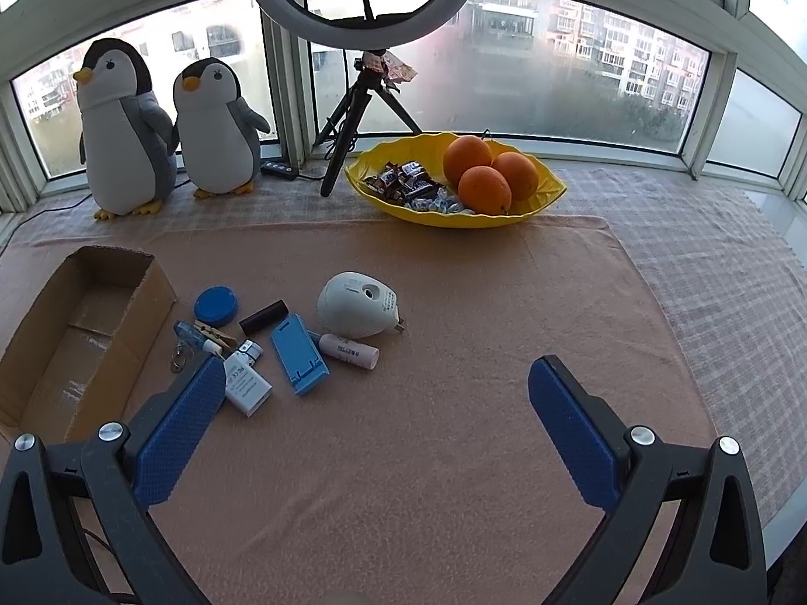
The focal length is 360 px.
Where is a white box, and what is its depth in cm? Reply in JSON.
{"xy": [247, 386], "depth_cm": 28.0}
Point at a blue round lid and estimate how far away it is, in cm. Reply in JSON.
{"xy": [216, 306], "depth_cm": 36.0}
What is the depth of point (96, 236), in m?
0.47
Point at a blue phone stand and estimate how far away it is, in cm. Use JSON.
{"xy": [299, 355], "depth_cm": 31.9}
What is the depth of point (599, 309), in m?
0.36
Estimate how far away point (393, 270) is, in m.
0.41
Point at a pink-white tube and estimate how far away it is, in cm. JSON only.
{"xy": [349, 350], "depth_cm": 31.7}
